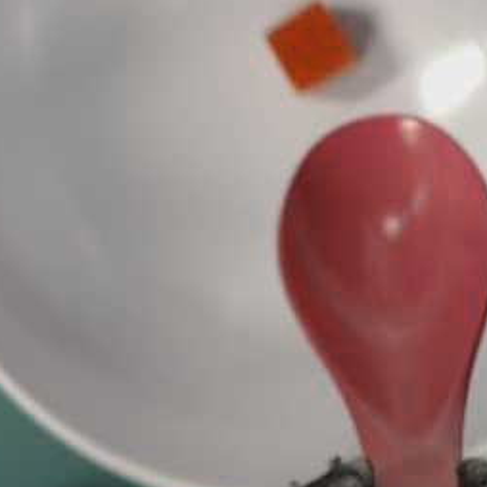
Estimate the distance that separates the block at (307, 45) and the bowl at (75, 300).
(A) 1.8 inches
(B) 1.1 inches
(C) 2.9 inches
(D) 0.7 inches
Answer:
(C)
What width must the gripper clear to close on the block?
Answer:
0.6 inches
